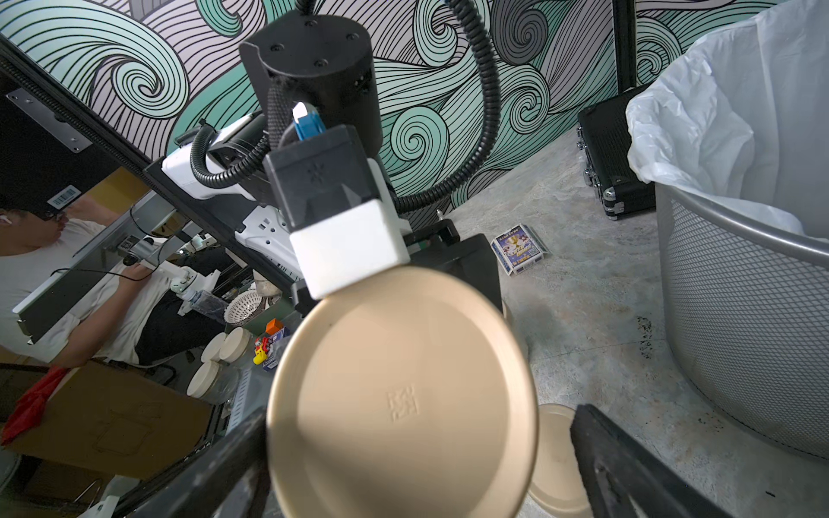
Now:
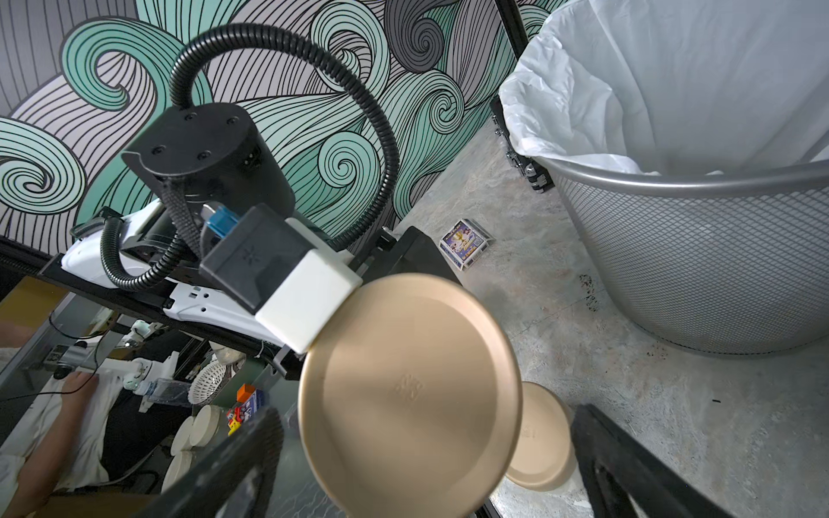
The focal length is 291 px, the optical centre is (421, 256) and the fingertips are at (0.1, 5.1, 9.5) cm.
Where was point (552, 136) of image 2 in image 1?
[680, 167]
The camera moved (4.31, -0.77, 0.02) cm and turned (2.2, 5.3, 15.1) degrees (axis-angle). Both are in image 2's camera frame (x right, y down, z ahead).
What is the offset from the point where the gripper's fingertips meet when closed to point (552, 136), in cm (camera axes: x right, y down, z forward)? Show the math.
Same point in image 1: (680, 167)
Lens distortion: small
With the camera's turn undone = (680, 167) rotated by (-2.2, -5.3, -15.1) degrees = (605, 129)
Disparity in x = 605 - 552 = 53 px
Pixels from centre = 605 - 421 = 184 px
Depth = (focal length * move right - pixels from centre * move ahead) / disparity = (291 * 4.31 - 184 * 0.02) / 53 = (1254.21 - 3.68) / 53 = 1250.53 / 53 = 23.6 cm
Right of the camera ≈ 10.5 cm
Down from the camera ≈ -9.1 cm
From the fingertips = (right, down, depth) - fingertips = (10.5, -9.1, 23.6) - (0.1, 5.1, 9.5) = (10.4, -14.2, 14.1) cm
If I closed now, would that point be between the fingertips? no
